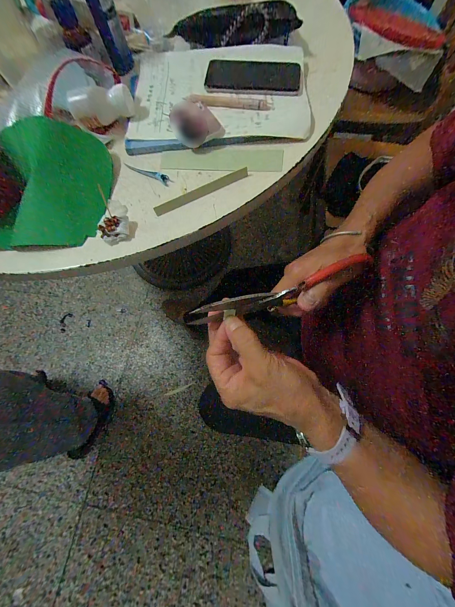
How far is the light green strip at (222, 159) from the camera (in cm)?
35.1
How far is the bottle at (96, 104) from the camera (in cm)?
35.9
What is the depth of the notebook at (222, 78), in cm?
38.2
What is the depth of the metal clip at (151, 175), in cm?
34.3
